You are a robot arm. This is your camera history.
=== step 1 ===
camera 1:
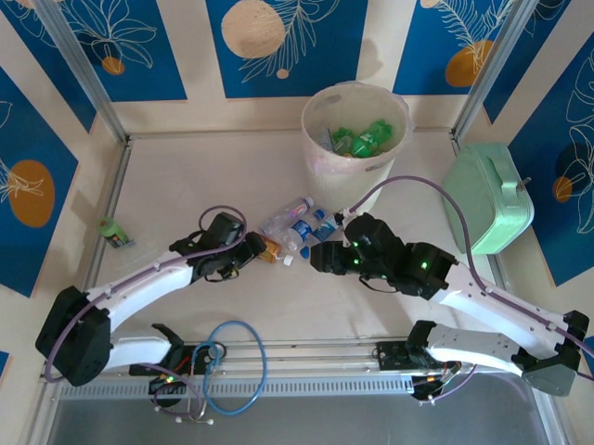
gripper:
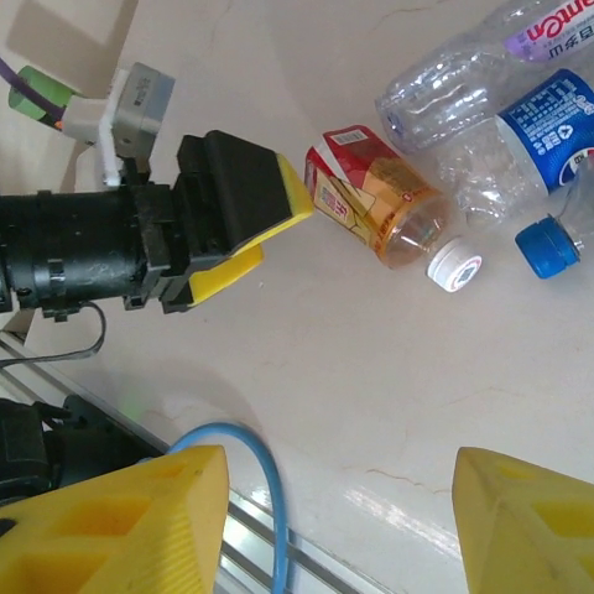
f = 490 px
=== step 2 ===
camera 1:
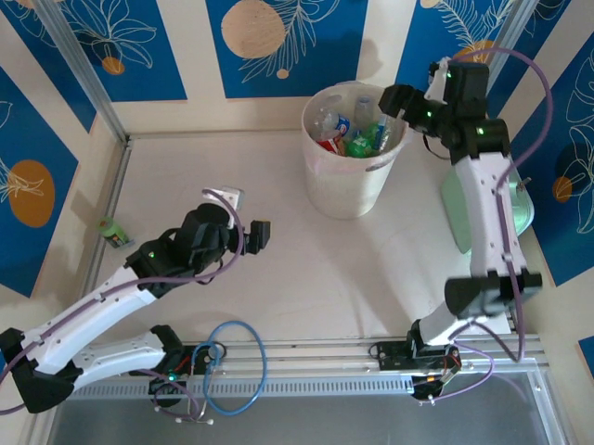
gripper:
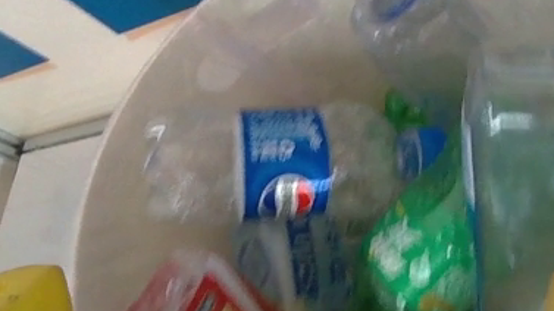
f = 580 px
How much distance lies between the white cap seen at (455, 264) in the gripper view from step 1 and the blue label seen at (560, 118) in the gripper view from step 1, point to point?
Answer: 3.7 inches
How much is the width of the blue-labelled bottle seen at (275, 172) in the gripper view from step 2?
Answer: 2.1 inches
